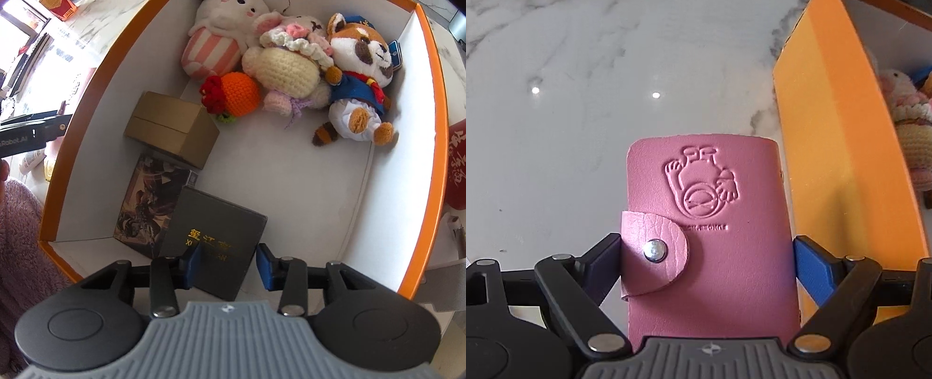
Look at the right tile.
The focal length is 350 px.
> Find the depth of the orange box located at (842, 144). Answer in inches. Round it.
7
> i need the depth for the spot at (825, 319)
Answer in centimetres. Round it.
7
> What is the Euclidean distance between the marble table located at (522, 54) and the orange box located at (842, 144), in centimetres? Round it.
25
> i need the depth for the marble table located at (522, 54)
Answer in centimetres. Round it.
25
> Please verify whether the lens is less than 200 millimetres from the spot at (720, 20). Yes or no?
No.
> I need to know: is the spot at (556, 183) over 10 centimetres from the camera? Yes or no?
Yes.
